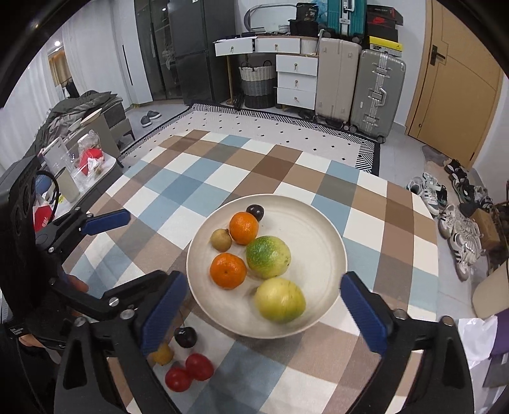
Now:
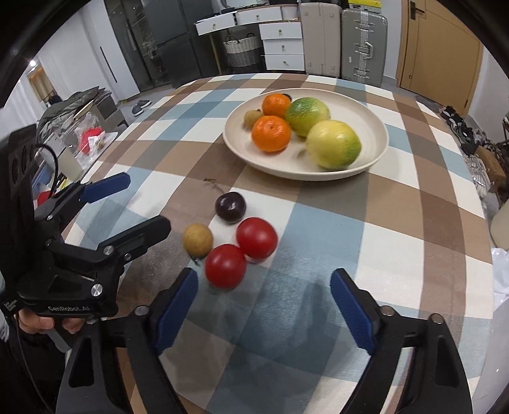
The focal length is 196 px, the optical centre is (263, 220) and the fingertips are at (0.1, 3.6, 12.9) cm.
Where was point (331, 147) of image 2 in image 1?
[272, 311]
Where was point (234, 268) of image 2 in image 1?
[183, 385]
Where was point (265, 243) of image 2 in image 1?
[204, 373]
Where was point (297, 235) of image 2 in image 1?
[230, 368]
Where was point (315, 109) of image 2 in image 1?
[274, 255]
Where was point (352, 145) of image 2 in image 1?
[295, 310]
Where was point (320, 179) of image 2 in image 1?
[257, 337]
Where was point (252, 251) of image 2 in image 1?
[195, 375]
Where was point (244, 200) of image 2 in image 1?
[195, 334]
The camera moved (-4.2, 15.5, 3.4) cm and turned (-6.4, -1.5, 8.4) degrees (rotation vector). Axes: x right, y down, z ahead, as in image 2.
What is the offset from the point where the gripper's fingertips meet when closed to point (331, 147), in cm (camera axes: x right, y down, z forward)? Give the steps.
In image 1: (272, 311)
Lens distortion: too large to triangulate
Depth by eye ≈ 18.1 cm
Right of the camera ≈ 6.9 cm
Down from the camera ≈ -7.4 cm
From the fingertips = (right, down, depth) − fingertips = (6.9, -7.4, 18.1) − (0.1, 3.6, 12.9) = (6.8, -11.0, 5.2) cm
Between the fingers? no
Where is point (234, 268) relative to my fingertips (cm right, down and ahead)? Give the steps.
In image 1: (183, 385)
Lens distortion: too large to triangulate
Depth by eye ≈ 14.9 cm
Right of the camera ≈ -2.3 cm
Down from the camera ≈ 3.8 cm
From the fingertips = (right, down, depth) − fingertips = (-2.3, 3.8, 14.9) − (0.1, 3.6, 12.9) = (-2.4, 0.2, 2.0) cm
Between the fingers? no
